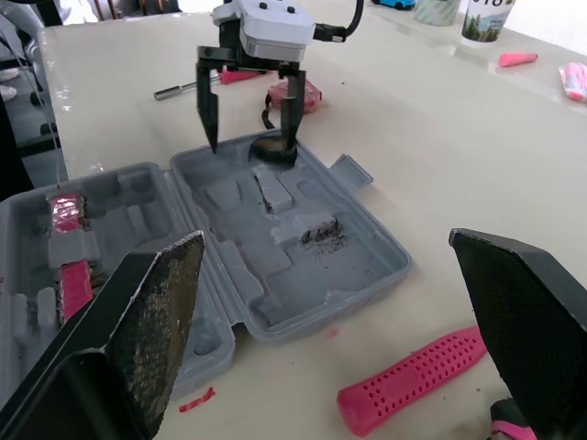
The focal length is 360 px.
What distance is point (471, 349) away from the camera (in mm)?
211

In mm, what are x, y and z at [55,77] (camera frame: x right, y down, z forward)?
(-330, -197, 492)

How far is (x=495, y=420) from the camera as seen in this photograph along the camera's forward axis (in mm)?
186

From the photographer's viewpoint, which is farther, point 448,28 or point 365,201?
point 448,28

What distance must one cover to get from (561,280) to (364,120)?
0.384 m

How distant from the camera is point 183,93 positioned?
1.496 ft

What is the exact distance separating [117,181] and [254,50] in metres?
0.158

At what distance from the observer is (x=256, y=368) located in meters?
0.207

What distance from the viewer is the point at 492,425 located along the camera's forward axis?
186mm

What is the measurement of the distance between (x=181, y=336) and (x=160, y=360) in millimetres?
12

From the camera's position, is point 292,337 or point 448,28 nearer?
point 292,337

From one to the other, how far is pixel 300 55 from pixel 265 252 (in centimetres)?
14.0

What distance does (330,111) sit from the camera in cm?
43.8

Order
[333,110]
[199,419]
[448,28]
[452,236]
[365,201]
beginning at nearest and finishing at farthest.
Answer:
1. [452,236]
2. [199,419]
3. [365,201]
4. [333,110]
5. [448,28]

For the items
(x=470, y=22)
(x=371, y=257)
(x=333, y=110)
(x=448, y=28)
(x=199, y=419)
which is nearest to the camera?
(x=199, y=419)

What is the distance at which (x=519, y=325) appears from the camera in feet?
0.235

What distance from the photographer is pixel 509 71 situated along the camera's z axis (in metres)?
0.560

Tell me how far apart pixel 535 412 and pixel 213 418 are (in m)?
0.165

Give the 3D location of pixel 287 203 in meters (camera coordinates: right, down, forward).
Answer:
(-0.006, -0.014, 0.286)

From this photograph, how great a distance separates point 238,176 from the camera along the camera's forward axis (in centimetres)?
31.8

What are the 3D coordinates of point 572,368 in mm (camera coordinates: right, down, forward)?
(46, 25, 60)

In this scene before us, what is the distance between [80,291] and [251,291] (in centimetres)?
10.7
